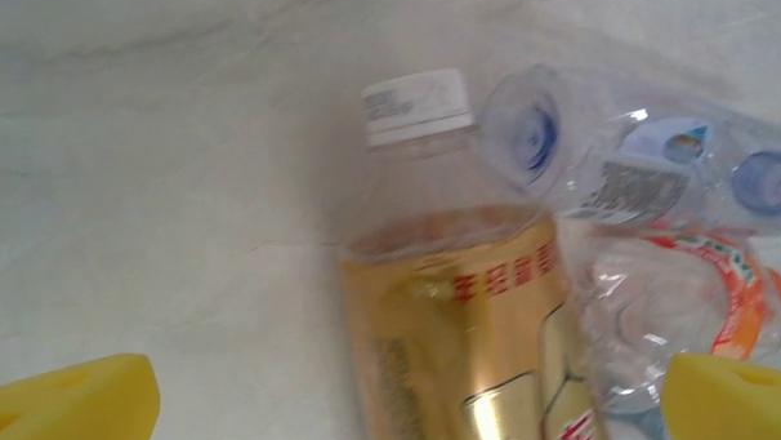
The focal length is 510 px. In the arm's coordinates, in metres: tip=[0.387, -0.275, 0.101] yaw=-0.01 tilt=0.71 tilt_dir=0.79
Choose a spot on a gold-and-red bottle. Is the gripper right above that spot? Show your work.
Gold-and-red bottle: at (465, 354)
Where the gripper would land: (279, 307)
Gap right in the picture ~ 0.025 m
Gap up in the picture ~ -0.003 m
Picture right, in the arm's axes = (cos(yaw), sin(yaw)) = (cos(-0.01), sin(-0.01)) = (1.000, -0.010)
Picture up, in the arm's axes = (-sin(yaw), cos(yaw)) = (0.010, 1.000)
Move = gap right * picture right + gap up * picture up = 0.025 * (1.000, -0.010) + (-0.003) * (0.010, 1.000) = (0.025, -0.003) m
Target = tip + move = (0.387, -0.275) + (0.025, -0.003) = (0.412, -0.278) m
Distance to move = sqrt(0.025**2 + (-0.003)**2) = 0.025 m
Lined up (within 0.02 m)? 0.025 >= 0.02, so no
